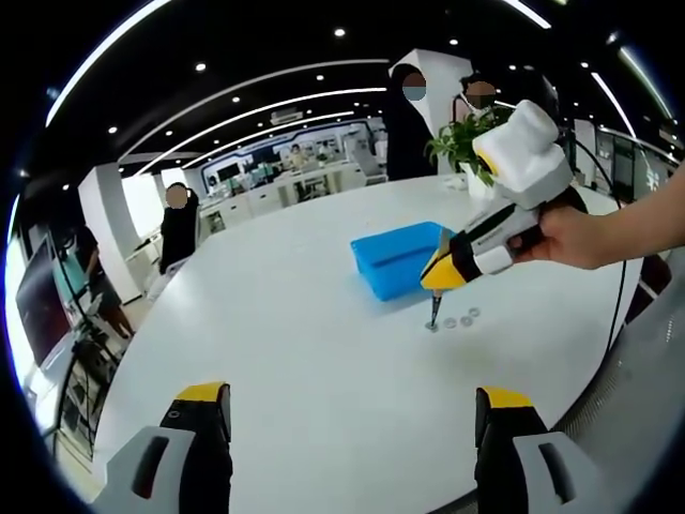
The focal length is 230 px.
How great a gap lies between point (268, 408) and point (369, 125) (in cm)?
588.2

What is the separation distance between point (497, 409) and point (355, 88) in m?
5.170

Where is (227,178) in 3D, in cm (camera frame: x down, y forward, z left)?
(-227.8, 420.2, 291.5)

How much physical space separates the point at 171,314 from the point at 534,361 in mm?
678

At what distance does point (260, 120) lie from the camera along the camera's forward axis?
4032mm

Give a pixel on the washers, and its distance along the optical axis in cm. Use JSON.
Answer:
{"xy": [463, 319], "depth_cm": 26.1}

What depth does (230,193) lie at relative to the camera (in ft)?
13.990

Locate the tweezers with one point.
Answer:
(435, 311)

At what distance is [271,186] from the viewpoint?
91.25 inches

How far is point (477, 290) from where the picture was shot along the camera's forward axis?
29.9 centimetres

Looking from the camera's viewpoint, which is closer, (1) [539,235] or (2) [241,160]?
(1) [539,235]

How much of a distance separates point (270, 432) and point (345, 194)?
1008mm

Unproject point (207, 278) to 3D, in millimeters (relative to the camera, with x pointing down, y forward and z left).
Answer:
(2, 526, 407)

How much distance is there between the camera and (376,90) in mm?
3515

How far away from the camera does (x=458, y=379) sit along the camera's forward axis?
0.641 ft

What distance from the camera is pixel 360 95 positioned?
12.824ft

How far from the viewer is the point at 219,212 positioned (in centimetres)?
221.8

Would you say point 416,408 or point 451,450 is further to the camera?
point 416,408

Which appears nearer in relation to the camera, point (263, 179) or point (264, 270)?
point (264, 270)
